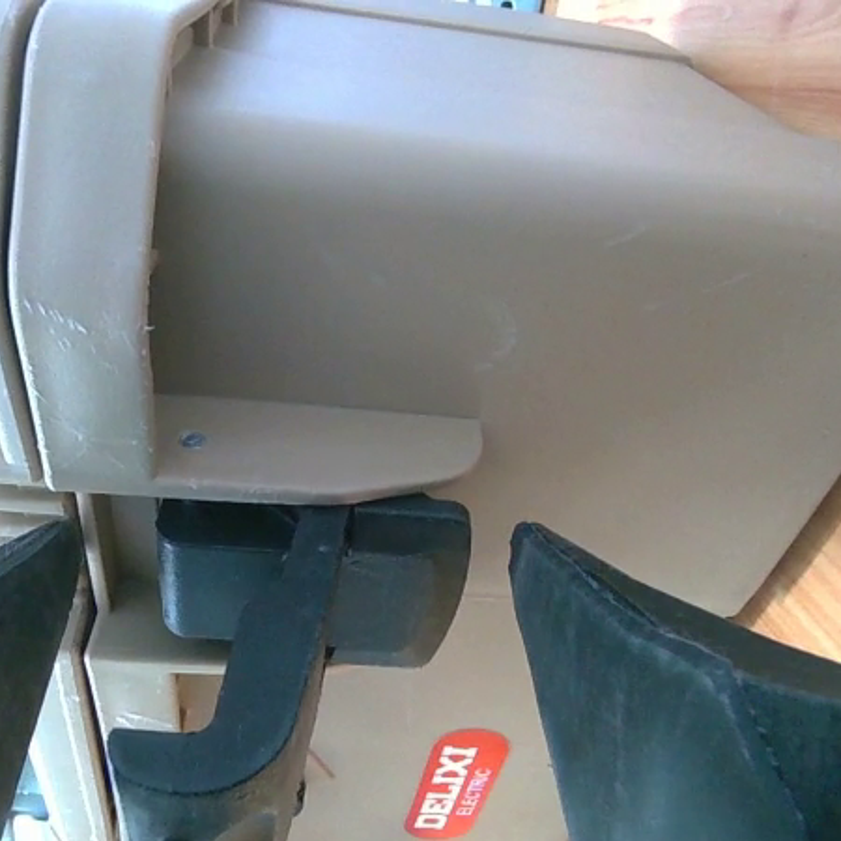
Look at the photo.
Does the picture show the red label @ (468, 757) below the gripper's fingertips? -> yes
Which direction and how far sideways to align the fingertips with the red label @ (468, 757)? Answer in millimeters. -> 51 right
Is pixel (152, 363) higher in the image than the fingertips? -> yes
